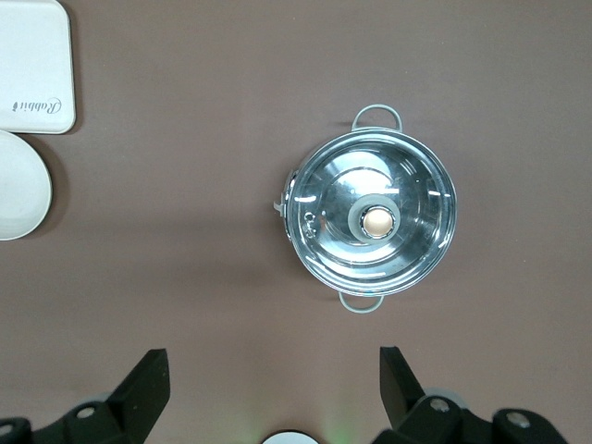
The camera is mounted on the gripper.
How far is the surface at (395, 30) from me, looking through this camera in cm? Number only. 58.7
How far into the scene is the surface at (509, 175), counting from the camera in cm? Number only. 61.7
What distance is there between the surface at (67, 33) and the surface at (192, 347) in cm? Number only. 59.5
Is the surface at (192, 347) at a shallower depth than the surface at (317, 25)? no
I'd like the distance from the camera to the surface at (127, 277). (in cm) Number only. 66.7
